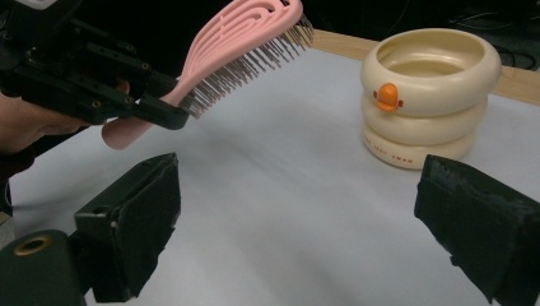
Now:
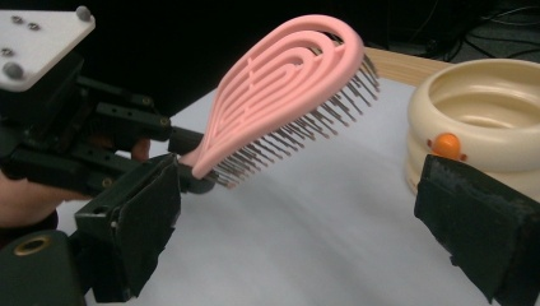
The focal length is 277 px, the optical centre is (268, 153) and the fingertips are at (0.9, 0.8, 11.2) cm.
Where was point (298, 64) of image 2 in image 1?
[257, 18]
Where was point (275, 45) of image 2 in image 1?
[242, 6]
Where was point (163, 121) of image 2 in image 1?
[144, 65]
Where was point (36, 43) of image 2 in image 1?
out of view
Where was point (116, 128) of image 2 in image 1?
[103, 66]
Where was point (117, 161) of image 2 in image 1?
[105, 90]
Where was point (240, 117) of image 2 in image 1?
[211, 56]
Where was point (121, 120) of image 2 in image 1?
[108, 59]
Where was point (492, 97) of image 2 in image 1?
[430, 63]
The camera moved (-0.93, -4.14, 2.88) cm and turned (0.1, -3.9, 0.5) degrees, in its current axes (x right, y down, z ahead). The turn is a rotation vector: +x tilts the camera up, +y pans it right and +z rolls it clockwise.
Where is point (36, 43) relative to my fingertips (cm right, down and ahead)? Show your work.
Same point in image 1: out of view, so can't triangulate
Depth by eye ≈ 13.5 cm
Right of the camera = (x - centre x) × depth / focal length = (36 - 268) × 13.5 / 277 = -11.3 cm
Down from the camera = (y - centre y) × depth / focal length = (43 - 153) × 13.5 / 277 = -5.4 cm
Offset = (right, down, depth) - fingertips = (-11.3, -5.4, 13.5) - (0.9, 0.8, 11.2) = (-12.2, -6.2, 2.3) cm
If I closed now, would that point be between the fingertips? no
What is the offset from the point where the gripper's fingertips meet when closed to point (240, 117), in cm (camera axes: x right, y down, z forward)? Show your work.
Same point in image 1: (211, 56)
Lens distortion: small
Without the rotation = (211, 56) rotated by (-0.1, 3.9, -0.5) degrees = (230, 58)
Shift in y = 58 - 117 = -59 px
Pixels from centre = 58 - 153 = -95 px
Depth = (focal length × move down - pixels from centre × move ahead) / shift = (277 × (-4.14) - (-95) × 2.88) / (-59) = (-1146.78 - (-273.6)) / (-59) = -873.18 / (-59) = 14.8 cm
Right of the camera = (x - centre x) × depth / focal length = (240 - 268) × 14.8 / 277 = -1.5 cm
Down from the camera = (y - centre y) × depth / focal length = (117 - 153) × 14.8 / 277 = -1.9 cm
Offset = (right, down, depth) - fingertips = (-1.5, -1.9, 14.8) - (0.9, 0.8, 11.2) = (-2.4, -2.7, 3.6) cm
If I closed now, would that point be between the fingertips? no
